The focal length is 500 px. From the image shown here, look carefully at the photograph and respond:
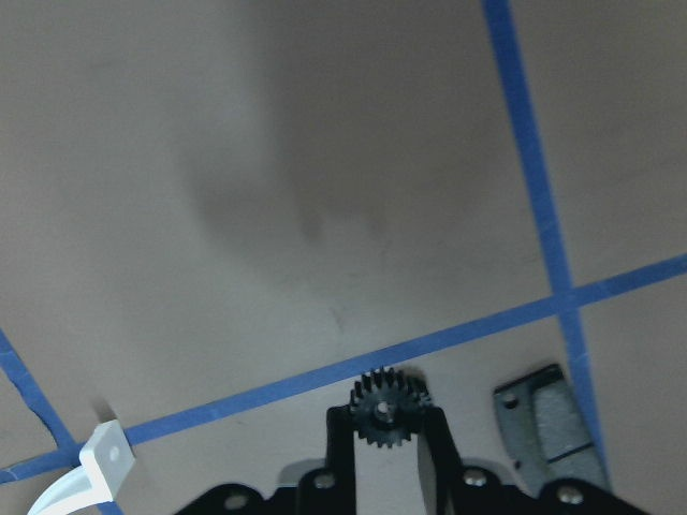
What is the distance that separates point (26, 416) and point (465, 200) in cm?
21.0

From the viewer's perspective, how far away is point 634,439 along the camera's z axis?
24.6 centimetres

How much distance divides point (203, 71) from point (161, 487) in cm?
18.3

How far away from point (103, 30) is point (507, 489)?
19.2cm

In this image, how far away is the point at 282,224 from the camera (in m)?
0.201

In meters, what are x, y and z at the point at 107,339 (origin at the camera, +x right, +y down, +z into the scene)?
(-0.101, 0.034, 0.210)

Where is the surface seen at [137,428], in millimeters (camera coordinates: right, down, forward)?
(-93, 76, 223)

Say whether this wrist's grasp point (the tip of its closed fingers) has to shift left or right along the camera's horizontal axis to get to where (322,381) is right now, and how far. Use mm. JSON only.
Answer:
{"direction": "left", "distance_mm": 23}

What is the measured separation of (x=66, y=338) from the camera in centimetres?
20.8

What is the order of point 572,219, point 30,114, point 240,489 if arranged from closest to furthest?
point 240,489, point 30,114, point 572,219

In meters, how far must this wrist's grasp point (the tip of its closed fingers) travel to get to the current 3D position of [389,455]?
0.089

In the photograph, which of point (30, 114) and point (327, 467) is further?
point (30, 114)

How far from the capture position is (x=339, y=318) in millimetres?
215

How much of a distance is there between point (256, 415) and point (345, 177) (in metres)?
0.114

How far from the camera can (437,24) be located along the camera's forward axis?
7.21 inches

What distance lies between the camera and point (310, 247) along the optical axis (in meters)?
0.205

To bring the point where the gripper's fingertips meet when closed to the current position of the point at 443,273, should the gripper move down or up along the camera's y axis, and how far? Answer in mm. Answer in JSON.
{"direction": "up", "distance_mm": 52}

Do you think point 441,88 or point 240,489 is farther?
point 441,88

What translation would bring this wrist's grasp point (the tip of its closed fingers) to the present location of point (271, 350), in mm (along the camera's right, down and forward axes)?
(-45, -18, 57)

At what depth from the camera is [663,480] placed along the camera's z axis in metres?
0.257

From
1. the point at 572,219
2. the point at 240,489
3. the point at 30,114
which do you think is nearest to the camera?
the point at 240,489

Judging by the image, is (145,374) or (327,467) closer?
(327,467)

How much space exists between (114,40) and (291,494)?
162 mm

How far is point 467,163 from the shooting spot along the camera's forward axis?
0.655ft

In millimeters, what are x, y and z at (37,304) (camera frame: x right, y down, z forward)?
(-126, 18, 202)

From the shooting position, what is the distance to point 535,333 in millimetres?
222

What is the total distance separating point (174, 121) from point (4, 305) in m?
0.103
